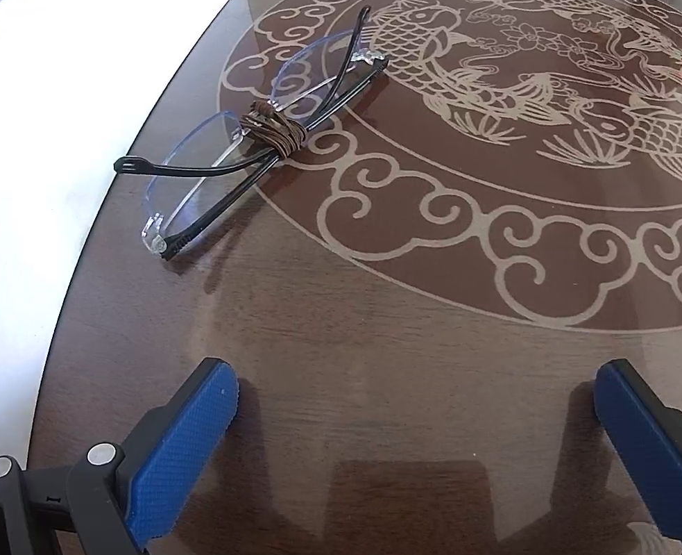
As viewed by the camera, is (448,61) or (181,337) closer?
(181,337)

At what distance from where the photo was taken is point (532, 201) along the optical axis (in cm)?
14.0

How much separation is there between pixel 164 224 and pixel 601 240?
0.164m

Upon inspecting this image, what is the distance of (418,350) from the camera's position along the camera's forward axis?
0.121 meters

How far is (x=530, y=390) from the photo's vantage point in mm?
109

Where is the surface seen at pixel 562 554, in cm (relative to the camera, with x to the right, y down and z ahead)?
(5.4, 7.6, 8.5)

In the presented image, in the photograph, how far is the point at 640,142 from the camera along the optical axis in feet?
0.485

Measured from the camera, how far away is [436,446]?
107 millimetres

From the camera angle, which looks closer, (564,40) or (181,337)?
(181,337)

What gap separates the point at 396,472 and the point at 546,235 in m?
0.091

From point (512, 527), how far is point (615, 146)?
15.3 centimetres

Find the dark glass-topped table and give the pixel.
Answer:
(492, 315)

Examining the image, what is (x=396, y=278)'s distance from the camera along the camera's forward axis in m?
0.133

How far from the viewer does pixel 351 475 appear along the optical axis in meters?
0.106

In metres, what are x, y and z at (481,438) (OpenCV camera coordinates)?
(0.036, 0.044, 0.105)

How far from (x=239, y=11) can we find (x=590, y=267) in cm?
26.9

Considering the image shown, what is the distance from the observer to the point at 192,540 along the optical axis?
101 mm

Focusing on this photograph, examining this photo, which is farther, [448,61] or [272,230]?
[448,61]

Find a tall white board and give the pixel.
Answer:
(7, 105)
